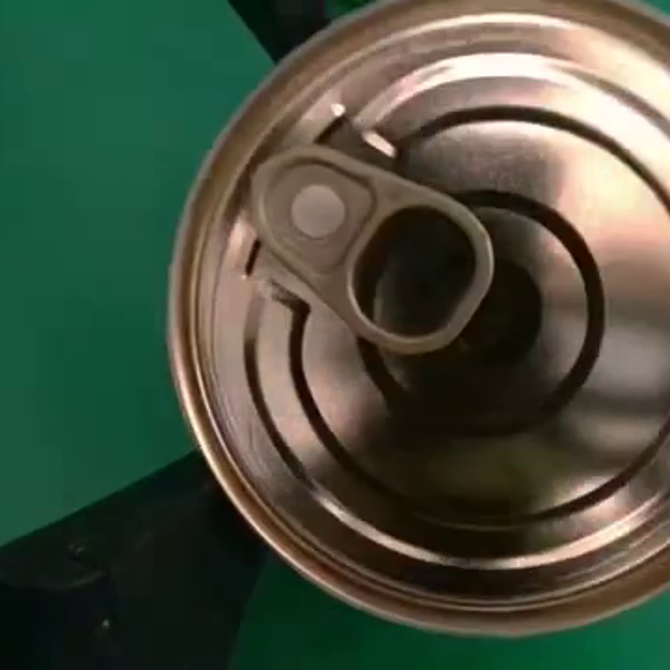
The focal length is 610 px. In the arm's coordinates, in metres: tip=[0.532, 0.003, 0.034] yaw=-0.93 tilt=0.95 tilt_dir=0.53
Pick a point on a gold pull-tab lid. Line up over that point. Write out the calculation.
Gold pull-tab lid: pixel (497, 306)
Spot straight below the gripper: (484, 439)
Error right in the image ≈ -0.005 m, after correcting for the viewing angle (in raw pixels, the point is right of the landing spot)
Error up in the image ≈ 0.006 m
Image right, in the arm's axes = (cos(yaw), sin(yaw)) = (cos(-0.93), sin(-0.93)) = (0.598, -0.802)
Image up, in the arm's axes = (-sin(yaw), cos(yaw)) = (0.802, 0.598)
Move = error right × image right + error up × image up = -0.005 × (0.598, -0.802) + 0.006 × (0.802, 0.598) = (0.002, 0.008) m
Target = tip + move = (0.532, 0.003) + (0.002, 0.008) = (0.534, 0.011) m
Distance to move = √(0.002² + 0.008²) = 0.008 m
Lined up before moving (within 0.02 m)? 0.008 < 0.02, so yes
